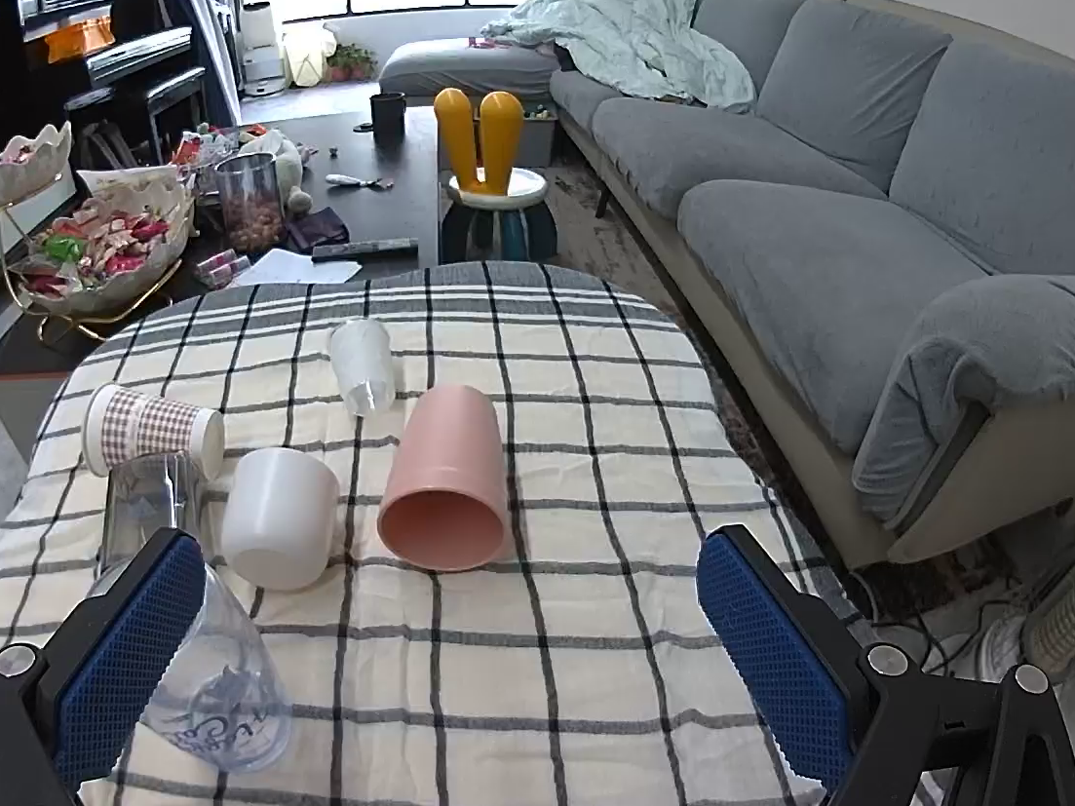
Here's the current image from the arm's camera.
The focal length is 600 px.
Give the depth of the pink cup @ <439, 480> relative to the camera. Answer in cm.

31.6

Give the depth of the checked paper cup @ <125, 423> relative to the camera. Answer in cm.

37.4

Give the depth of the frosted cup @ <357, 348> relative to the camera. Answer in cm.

46.3

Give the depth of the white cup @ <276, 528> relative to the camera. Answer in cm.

31.4

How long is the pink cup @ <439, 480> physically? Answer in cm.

11.8

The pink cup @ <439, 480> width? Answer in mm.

65

